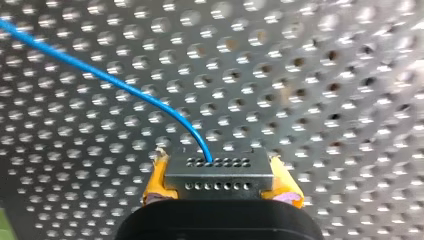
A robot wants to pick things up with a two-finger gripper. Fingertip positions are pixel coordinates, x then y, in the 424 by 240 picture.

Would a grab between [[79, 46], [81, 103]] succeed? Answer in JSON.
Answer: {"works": false, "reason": "slips"}

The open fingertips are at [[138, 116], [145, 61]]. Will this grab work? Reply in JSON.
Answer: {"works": true}

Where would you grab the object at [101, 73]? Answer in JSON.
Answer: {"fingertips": [[139, 107], [142, 70]]}

